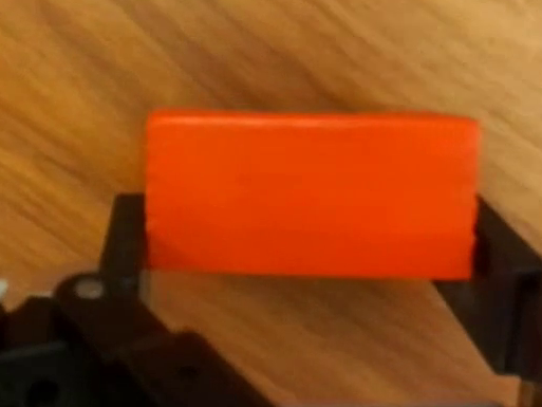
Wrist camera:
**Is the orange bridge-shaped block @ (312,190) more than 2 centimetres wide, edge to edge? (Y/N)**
Y

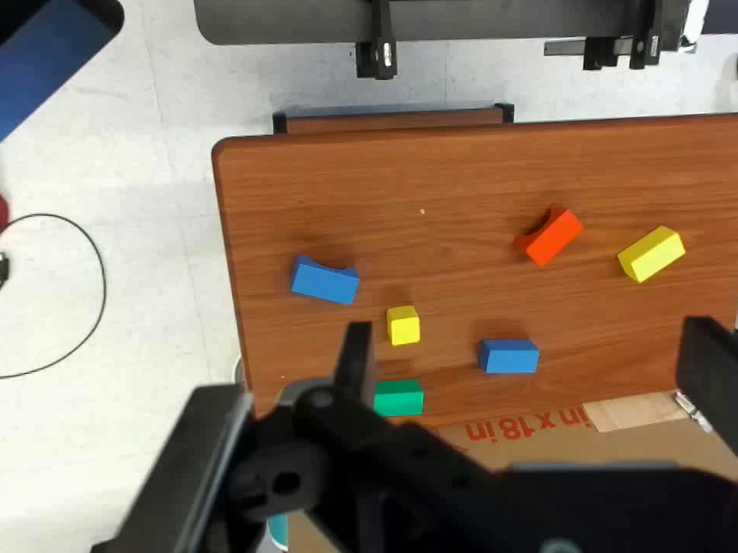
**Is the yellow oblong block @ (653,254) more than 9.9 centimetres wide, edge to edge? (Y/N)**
N

